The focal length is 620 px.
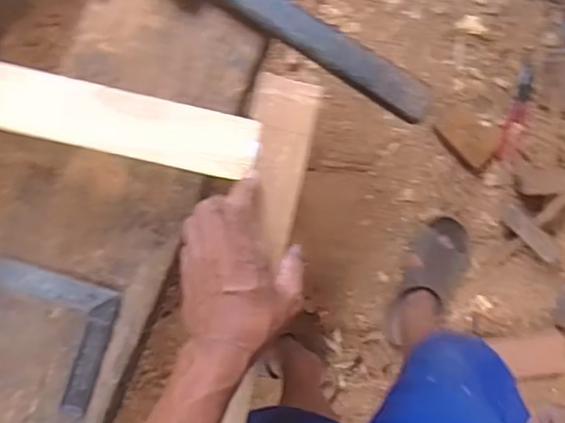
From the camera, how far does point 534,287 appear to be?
125.8 cm

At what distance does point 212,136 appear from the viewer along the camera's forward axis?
0.536 metres

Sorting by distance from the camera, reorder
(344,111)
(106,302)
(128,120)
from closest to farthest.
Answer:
(128,120), (106,302), (344,111)

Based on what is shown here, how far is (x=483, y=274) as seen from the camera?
1.242 m

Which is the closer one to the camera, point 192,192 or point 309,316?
point 192,192

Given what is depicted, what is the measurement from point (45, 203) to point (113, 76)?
0.149m

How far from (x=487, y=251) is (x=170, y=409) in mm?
907

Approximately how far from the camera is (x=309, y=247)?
4.071ft

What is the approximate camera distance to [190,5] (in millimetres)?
636

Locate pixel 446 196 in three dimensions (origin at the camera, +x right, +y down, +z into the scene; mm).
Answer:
(328, -31, 1227)

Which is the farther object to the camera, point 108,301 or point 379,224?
point 379,224

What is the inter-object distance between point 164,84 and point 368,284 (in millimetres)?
728

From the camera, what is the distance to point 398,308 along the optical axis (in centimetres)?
119.7

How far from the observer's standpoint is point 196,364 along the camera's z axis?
0.482 metres

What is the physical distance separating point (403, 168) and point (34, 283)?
0.791 m

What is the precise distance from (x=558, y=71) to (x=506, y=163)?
20.1 centimetres

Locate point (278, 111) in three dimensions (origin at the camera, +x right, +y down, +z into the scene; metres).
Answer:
(-0.003, -0.089, 0.542)

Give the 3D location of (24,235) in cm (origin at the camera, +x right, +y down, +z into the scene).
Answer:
(-26.2, 2.4, 65.2)

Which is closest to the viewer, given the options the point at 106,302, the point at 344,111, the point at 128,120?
the point at 128,120

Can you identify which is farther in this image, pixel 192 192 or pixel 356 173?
pixel 356 173

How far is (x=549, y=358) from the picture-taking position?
1228 millimetres

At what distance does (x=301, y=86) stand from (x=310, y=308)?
2.482 feet

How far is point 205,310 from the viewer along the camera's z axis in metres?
0.509
